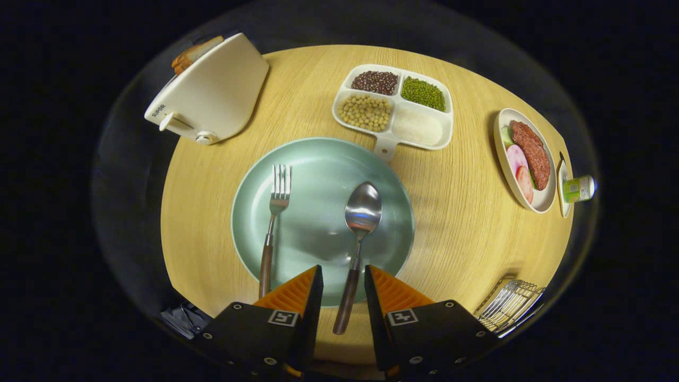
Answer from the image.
> i need the depth for the spoon at [358, 234]
No need to be exact.
Around 18cm.
> I'd like the distance from the camera to the plate at [319, 159]. No need to be exact.
Around 20cm.
> From this vantage point, how far off is point [245, 180]? No need to be exact.
Around 19cm.
> what is distance of point [380, 93] to the camera
No need to be exact.
Around 20cm.
> Is point [299, 317] located more distant from the camera compared to point [330, 301]? (Y/N)
N.
> Depth estimate for the tabletop at [456, 212], please. No need to be exact.
Around 19cm.
> Find the distance between the fork at [266, 261] and the camera. No need to be exact.
Around 17cm.
> Compute the depth of point [380, 248] in camera coordinates. No need to be exact.
Around 18cm.
